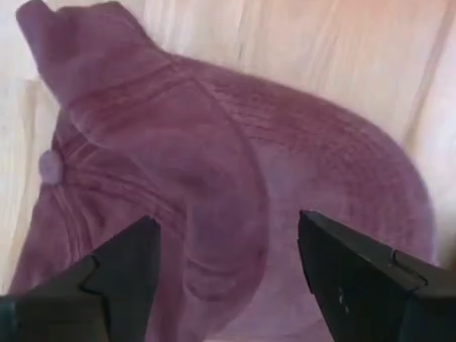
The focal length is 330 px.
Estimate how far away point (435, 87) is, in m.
0.157
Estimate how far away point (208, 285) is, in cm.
17.8
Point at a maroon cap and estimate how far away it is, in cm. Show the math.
Pixel: (214, 181)
Opposite edges: (39, 169), (421, 178)
Size in pixels = sqrt((421 - 39)**2 + (178 - 169)**2) = 382 px
Physical size ~ 19.8 cm
Distance from the camera = focal length * physical size / size in pixels = 330 * 19.8 / 382 = 17.1 cm
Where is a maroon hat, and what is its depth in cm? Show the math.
Pixel: (223, 201)
Opposite edges: (41, 169), (421, 178)
Size in pixels = sqrt((421 - 41)**2 + (178 - 169)**2) = 380 px
Physical size ~ 19.6 cm
Distance from the camera = focal length * physical size / size in pixels = 330 * 19.6 / 380 = 17.0 cm
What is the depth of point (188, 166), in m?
0.163
